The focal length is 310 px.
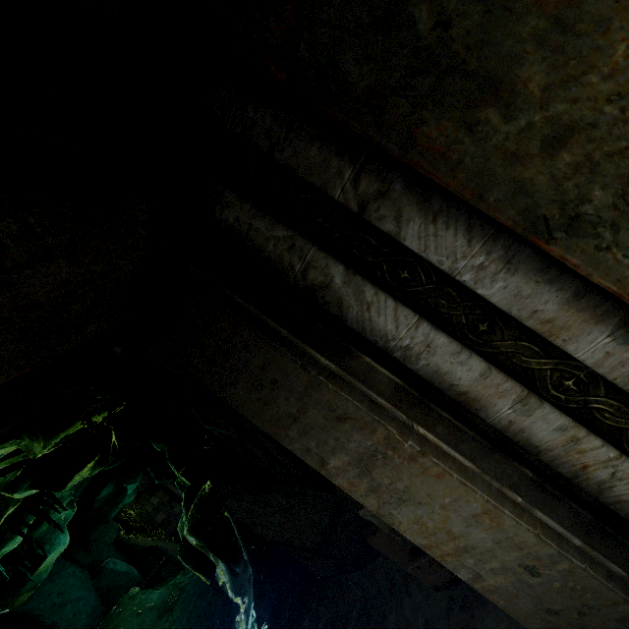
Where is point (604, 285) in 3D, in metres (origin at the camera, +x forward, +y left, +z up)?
(0.75, -0.69, 0.07)

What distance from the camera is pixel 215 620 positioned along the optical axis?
10305 millimetres

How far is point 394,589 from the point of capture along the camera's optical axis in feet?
12.7

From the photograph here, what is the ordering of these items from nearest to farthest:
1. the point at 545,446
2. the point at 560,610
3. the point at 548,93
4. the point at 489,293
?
the point at 548,93 < the point at 489,293 < the point at 545,446 < the point at 560,610

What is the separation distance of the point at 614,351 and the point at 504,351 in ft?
0.97

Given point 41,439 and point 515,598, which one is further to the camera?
point 41,439

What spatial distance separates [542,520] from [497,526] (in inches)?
7.1

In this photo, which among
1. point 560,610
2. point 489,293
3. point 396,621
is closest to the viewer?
point 489,293

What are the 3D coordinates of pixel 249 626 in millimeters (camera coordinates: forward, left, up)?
(7977, 1658, -7914)

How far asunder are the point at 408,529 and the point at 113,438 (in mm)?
16089

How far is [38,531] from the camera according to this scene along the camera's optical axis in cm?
1457

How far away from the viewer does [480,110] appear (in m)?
0.70

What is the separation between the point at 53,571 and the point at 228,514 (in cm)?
1770

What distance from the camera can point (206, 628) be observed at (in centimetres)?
1035

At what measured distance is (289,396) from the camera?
138 cm

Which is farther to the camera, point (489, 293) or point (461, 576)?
point (461, 576)

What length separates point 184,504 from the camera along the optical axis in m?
14.2

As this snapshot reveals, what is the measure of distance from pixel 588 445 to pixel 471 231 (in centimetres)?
89

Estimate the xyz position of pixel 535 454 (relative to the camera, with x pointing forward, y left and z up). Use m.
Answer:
(1.22, -0.86, -0.54)

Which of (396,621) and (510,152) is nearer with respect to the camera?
(510,152)

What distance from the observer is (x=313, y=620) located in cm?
498

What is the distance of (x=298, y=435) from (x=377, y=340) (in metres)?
0.60

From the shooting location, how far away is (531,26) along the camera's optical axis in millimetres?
620
